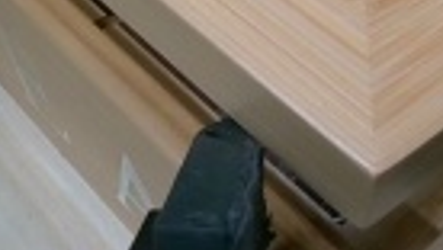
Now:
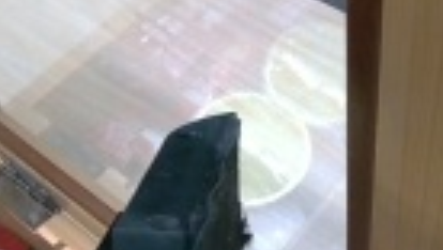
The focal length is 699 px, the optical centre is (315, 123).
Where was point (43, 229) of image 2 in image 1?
out of view
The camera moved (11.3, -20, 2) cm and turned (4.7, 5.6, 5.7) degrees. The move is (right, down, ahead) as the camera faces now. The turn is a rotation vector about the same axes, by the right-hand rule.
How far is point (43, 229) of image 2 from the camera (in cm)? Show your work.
Match in image 1: out of view, so can't triangulate
Depth by eye ≈ 26.9 cm
